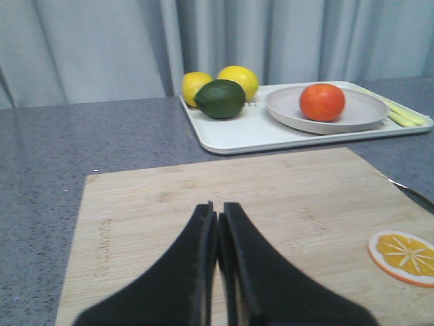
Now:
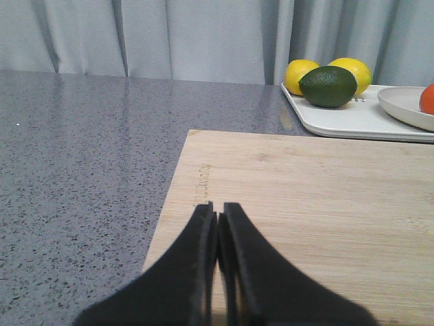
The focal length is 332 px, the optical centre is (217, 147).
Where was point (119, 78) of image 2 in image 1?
[5, 112]
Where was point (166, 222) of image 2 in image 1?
[68, 303]
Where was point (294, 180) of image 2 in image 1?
hidden
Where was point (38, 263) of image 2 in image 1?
out of view
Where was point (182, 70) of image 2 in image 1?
[76, 92]
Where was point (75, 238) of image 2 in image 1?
out of view
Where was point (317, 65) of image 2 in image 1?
[209, 78]
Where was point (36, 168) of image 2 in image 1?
out of view
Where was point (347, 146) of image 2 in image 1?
[239, 167]
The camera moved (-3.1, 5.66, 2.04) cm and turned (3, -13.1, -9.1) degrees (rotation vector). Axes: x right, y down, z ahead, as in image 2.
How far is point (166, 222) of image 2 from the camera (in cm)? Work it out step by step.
Same point in image 1: (68, 303)
Lens distortion: small
Without the rotation = (68, 303) rotated by (-3, 13.1, 9.1) degrees = (127, 293)
Disparity in y = 293 - 222 = 71 px
Pixels from centre = 293 - 147 = 146 px
Depth = (focal length * move down - pixels from centre * move ahead) / disparity = (332 * 5.66 - 146 * 2.04) / 71 = (1879.12 - 297.84) / 71 = 1581.28 / 71 = 22.3 cm
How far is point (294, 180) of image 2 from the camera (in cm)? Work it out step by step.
Same point in image 1: hidden, so can't triangulate
Depth ≈ 28.6 cm
